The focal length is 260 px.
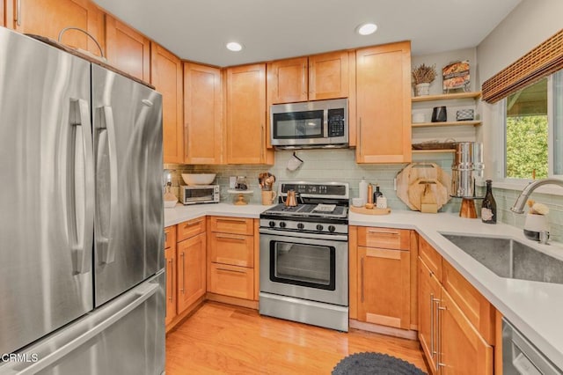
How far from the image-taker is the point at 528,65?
61.4 inches

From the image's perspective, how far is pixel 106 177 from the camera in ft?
3.68

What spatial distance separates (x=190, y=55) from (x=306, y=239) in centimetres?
208

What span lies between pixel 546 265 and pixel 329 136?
169 cm

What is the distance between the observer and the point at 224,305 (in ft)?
8.30

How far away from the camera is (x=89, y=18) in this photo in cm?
173

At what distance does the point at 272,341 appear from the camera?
6.57ft

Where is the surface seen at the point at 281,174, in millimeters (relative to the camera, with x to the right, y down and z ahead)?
(5, -145, 2936)

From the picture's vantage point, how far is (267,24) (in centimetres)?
197

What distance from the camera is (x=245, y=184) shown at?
9.87 ft

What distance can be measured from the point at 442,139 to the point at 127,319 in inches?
109

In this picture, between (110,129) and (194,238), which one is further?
(194,238)

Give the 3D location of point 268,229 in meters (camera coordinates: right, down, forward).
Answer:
(-0.11, 0.37, 2.32)

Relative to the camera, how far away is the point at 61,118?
950 millimetres

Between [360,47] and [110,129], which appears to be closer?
[110,129]

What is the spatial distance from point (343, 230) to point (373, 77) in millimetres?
1396

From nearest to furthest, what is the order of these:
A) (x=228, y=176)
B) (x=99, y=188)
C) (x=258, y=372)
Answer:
(x=99, y=188) < (x=258, y=372) < (x=228, y=176)

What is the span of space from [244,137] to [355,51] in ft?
4.44

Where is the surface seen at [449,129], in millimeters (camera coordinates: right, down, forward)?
(1574, -538, 2420)

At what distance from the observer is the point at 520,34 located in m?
1.74

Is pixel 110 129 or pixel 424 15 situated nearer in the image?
pixel 110 129

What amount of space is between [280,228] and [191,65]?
191cm

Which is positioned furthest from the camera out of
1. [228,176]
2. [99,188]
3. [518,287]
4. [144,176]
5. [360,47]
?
[228,176]
